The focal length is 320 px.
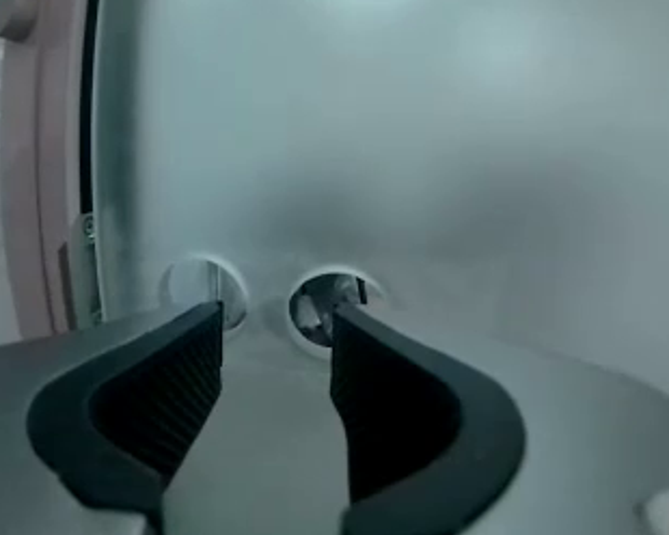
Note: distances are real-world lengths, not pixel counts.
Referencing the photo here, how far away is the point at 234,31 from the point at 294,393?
183mm

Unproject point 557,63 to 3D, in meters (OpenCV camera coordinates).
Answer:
(0.107, -0.082, 0.117)

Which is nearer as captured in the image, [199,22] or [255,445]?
[199,22]

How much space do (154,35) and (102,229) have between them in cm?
10.8

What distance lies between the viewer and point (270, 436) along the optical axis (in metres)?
0.190

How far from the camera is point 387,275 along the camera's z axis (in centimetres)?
15.8

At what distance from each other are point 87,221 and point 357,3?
17.4 centimetres

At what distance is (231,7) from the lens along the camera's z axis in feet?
0.355

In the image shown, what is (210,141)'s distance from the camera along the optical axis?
13.2 centimetres

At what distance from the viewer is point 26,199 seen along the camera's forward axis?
127 millimetres

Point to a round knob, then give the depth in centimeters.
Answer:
[11, 9], 7.9 centimeters

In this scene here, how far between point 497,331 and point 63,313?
0.741 feet

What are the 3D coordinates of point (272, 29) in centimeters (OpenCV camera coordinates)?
(-2.5, -10.1, 11.3)

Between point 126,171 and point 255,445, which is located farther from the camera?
point 255,445

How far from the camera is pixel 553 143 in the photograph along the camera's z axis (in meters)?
0.131

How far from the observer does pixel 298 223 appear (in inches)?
5.71

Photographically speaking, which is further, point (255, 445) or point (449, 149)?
point (255, 445)

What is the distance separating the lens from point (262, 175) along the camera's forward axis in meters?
0.138
